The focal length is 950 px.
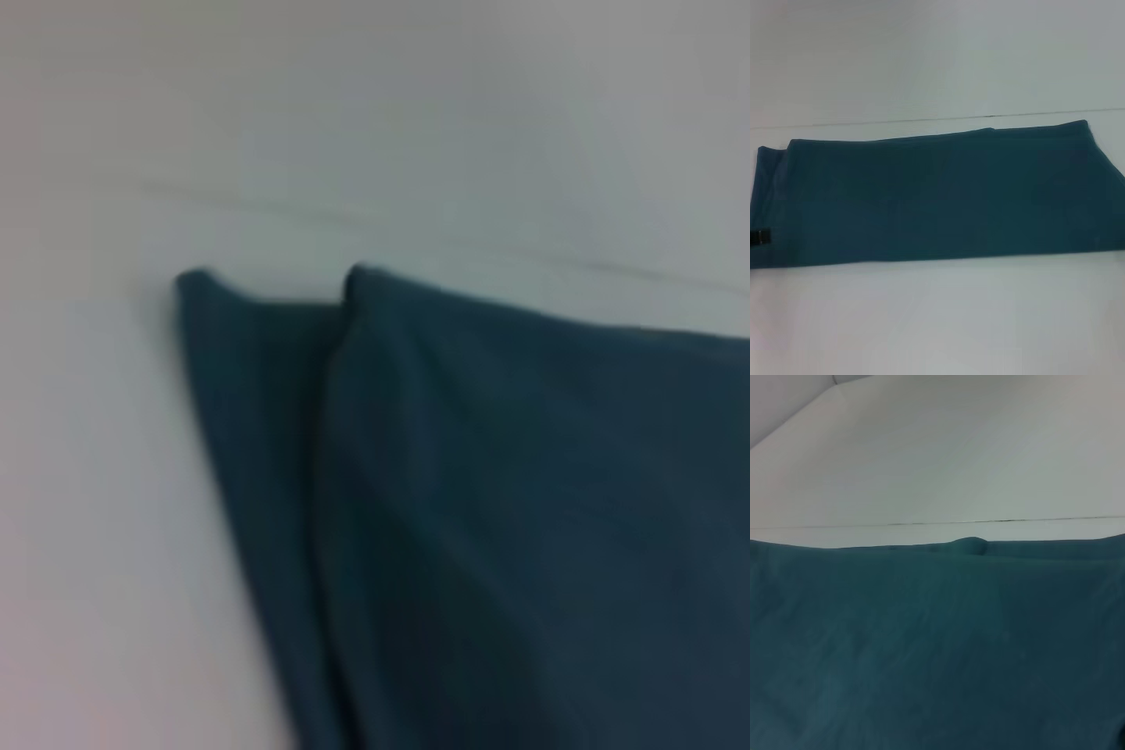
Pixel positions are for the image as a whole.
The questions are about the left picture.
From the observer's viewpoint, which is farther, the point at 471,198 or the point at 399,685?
the point at 471,198

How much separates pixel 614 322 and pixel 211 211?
0.612 feet

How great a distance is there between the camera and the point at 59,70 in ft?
1.232

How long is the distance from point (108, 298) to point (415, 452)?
4.28 inches

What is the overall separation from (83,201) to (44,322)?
65 millimetres

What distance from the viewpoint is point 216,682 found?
0.226m

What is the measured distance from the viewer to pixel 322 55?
1.597ft

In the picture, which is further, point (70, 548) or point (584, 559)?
point (584, 559)

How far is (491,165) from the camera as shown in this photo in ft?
1.592

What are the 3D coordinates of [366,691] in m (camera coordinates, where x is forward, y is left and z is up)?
(0.241, 0.002, -0.080)

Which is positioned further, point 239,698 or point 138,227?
point 138,227

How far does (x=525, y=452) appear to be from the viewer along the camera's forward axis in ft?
1.090

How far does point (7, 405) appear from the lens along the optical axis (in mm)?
253

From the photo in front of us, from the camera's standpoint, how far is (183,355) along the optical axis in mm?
296

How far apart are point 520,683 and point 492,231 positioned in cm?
23.4

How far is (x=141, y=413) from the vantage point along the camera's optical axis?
0.894 ft

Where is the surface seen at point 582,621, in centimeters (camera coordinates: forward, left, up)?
(28.9, -6.2, -7.4)

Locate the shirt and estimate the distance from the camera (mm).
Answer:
[575,533], 315 mm
